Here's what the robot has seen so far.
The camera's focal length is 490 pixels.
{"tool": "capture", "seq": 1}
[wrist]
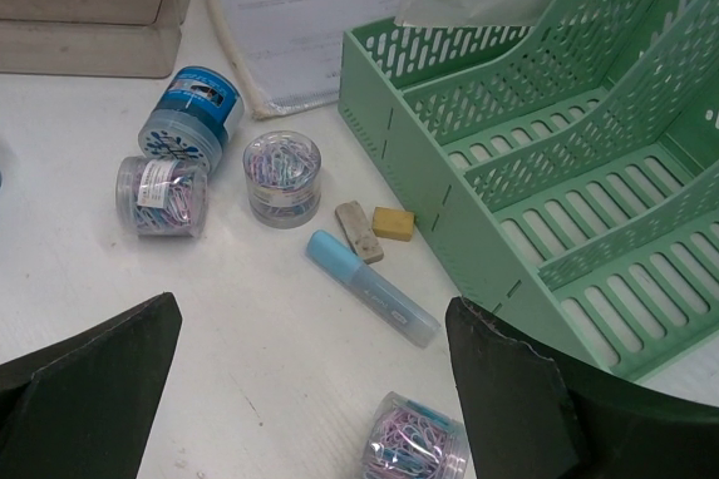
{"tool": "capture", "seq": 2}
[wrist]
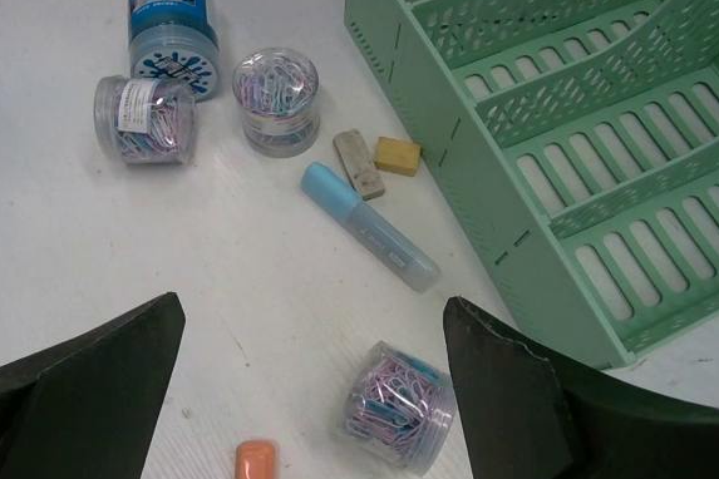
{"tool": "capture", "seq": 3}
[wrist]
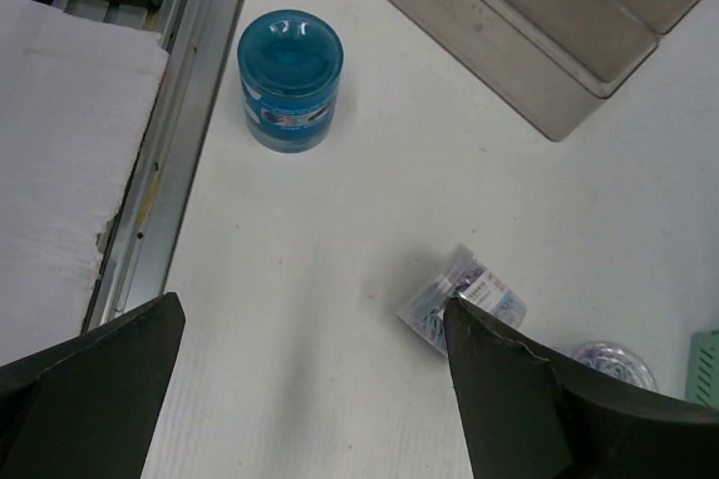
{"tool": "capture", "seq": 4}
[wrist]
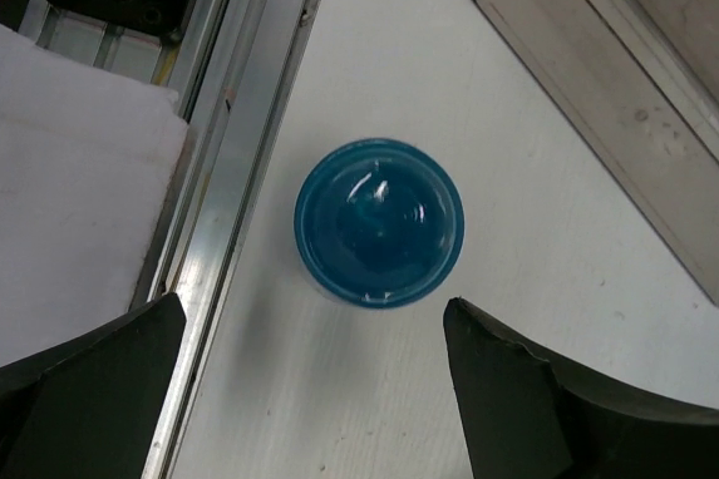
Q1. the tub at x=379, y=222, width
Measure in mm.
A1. ~64 mm

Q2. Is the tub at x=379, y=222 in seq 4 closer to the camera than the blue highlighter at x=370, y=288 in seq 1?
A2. yes

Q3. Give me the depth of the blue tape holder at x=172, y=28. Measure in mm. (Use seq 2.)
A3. ~333 mm

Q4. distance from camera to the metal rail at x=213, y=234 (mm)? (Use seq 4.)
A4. ~251 mm

